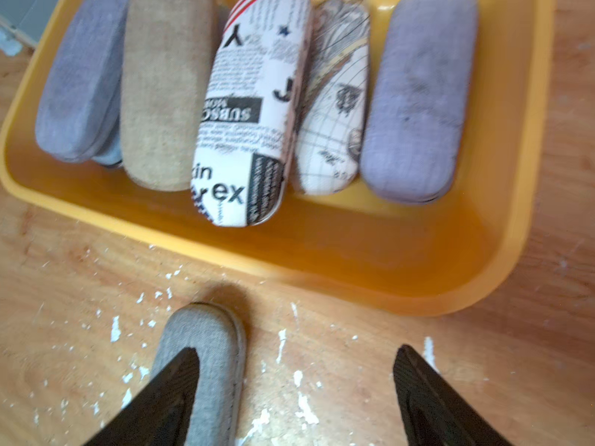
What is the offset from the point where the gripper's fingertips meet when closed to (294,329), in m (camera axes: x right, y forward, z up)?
(-0.003, 0.097, -0.027)

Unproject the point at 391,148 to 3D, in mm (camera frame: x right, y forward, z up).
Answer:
(62, 164, 46)

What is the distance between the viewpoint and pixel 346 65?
180mm

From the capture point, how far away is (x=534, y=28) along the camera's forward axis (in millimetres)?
123

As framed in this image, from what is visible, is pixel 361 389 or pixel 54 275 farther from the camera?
pixel 54 275

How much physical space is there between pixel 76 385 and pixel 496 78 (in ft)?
1.283

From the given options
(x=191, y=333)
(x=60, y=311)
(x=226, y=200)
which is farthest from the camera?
(x=60, y=311)

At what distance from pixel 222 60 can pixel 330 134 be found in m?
0.086

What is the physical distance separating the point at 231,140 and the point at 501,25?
7.13 inches

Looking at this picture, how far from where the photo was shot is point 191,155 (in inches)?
6.88

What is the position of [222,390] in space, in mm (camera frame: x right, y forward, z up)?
(-49, 166, -102)

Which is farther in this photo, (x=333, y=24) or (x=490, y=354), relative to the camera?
(x=333, y=24)

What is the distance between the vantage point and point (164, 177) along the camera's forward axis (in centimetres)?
17.5

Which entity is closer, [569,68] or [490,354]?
[490,354]

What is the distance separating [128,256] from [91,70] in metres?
0.150

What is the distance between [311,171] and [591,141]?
0.195m

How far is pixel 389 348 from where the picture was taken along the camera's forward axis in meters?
0.177

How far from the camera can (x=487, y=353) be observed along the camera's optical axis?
0.164 metres

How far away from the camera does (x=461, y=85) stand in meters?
0.162

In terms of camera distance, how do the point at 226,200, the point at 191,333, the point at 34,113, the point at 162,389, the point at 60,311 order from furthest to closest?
the point at 60,311, the point at 34,113, the point at 191,333, the point at 226,200, the point at 162,389

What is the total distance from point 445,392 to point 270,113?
0.147 metres

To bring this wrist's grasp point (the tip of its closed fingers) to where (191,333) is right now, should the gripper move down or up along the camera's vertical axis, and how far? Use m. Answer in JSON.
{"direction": "down", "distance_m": 0.023}

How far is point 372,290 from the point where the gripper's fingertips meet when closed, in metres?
0.046

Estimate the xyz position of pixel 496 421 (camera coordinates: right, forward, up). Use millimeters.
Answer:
(123, 156, -114)

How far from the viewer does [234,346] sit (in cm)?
17.6

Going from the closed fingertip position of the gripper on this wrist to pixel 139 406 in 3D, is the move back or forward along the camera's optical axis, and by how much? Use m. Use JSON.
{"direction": "back", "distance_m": 0.029}

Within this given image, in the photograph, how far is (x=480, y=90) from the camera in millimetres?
163
